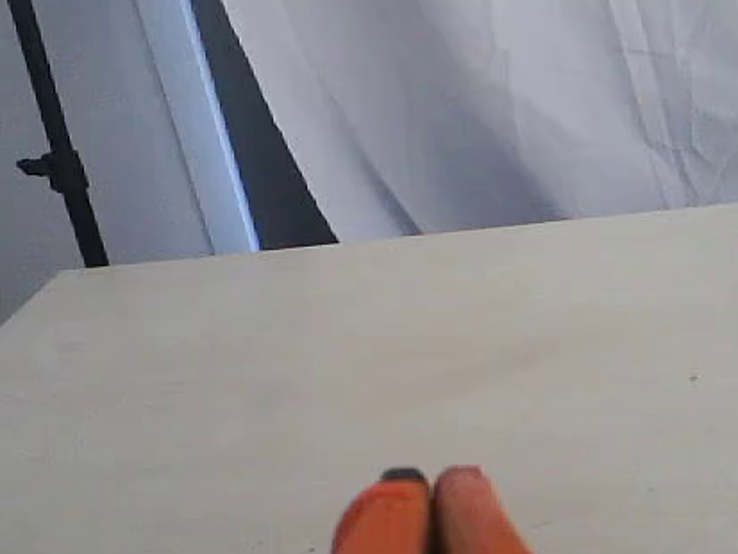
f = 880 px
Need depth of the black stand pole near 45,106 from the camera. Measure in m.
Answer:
0.808 meters
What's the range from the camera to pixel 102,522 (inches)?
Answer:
18.4 inches
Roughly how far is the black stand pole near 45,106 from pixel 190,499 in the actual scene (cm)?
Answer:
47.1 centimeters
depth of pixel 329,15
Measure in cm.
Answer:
82.3 centimeters
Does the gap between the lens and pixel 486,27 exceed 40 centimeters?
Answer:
yes
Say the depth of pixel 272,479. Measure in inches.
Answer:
18.5 inches
